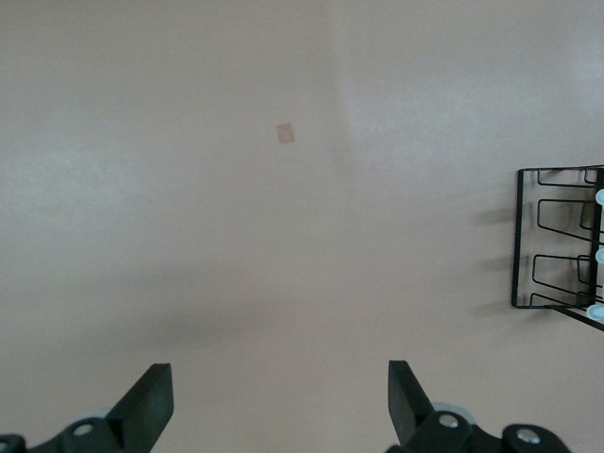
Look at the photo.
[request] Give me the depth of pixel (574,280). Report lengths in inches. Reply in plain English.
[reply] Looks like 23 in.
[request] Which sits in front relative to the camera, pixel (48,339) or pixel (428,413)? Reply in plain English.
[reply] Pixel (428,413) is closer.
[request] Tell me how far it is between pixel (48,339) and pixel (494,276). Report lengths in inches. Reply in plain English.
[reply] Close to 29 in.
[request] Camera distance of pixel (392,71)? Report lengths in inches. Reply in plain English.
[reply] 22 in.
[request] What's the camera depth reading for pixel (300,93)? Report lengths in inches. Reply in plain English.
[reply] 22 in.
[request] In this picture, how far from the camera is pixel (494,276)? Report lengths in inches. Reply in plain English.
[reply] It's roughly 23 in from the lens.
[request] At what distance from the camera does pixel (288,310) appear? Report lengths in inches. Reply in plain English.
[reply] 23 in.
